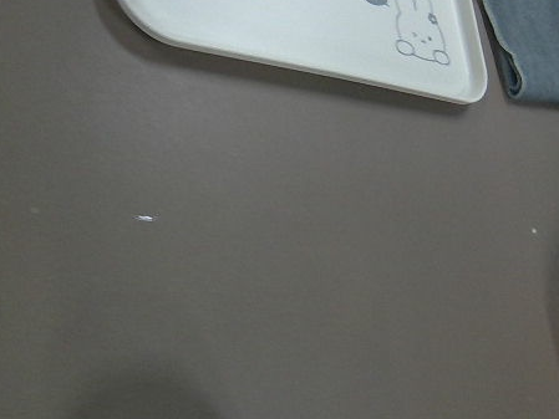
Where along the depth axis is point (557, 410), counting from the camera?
It's roughly 0.424 metres from the lens.
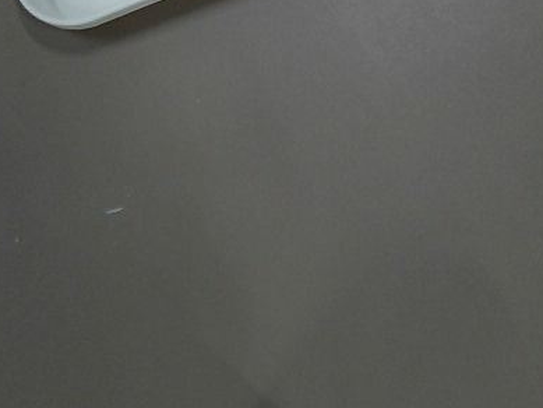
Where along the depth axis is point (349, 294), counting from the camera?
It's roughly 0.302 metres from the lens.
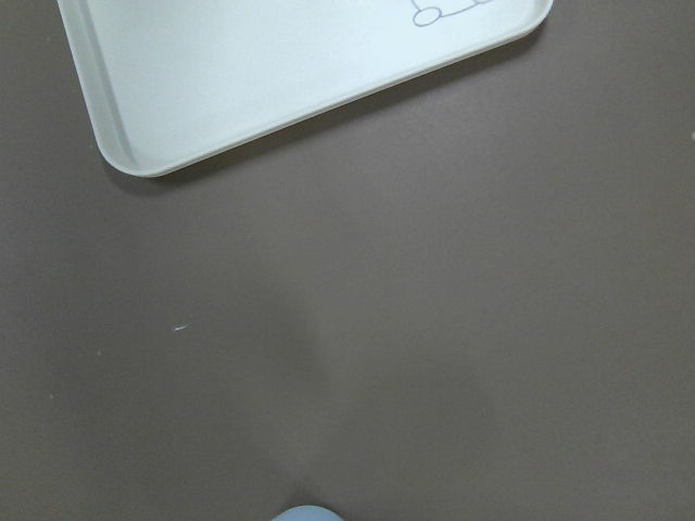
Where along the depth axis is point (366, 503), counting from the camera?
It's roughly 0.284 metres from the lens.
